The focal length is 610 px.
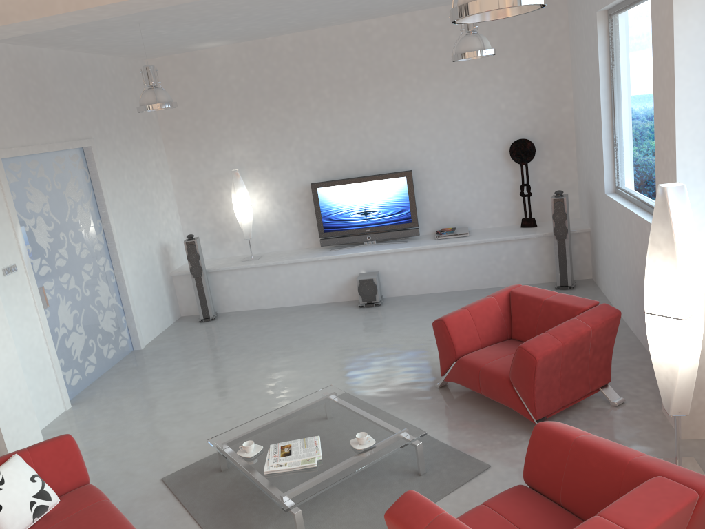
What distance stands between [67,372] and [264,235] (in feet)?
11.0

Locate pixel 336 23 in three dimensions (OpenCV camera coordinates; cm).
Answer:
(-20, -302, 767)

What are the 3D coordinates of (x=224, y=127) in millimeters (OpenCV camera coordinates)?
(-1765, -1888, 8392)

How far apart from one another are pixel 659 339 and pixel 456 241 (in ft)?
14.1

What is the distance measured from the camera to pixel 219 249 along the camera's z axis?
8874 mm

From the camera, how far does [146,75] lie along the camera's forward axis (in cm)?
577

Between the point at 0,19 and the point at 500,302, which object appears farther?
the point at 500,302

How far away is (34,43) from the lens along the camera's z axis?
5909 millimetres

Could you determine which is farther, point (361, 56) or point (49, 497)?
point (361, 56)

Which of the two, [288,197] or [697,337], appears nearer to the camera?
[697,337]

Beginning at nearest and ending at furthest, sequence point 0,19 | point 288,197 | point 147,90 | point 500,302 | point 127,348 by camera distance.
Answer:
point 0,19, point 500,302, point 147,90, point 127,348, point 288,197

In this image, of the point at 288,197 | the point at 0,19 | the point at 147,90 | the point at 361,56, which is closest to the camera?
the point at 0,19

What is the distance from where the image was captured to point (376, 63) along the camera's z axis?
25.8 ft

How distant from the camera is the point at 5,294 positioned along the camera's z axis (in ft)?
17.7

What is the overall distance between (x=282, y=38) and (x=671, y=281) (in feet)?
20.1

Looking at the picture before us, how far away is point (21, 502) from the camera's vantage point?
11.5 feet

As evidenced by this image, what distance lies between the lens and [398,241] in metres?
8.14

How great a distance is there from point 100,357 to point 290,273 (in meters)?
2.57

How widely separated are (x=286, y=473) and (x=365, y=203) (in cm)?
481

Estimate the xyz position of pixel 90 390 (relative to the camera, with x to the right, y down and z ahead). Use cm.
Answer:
(-275, 133, 642)

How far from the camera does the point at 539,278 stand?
301 inches

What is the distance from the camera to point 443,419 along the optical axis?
4.77 metres

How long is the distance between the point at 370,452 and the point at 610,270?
3870mm
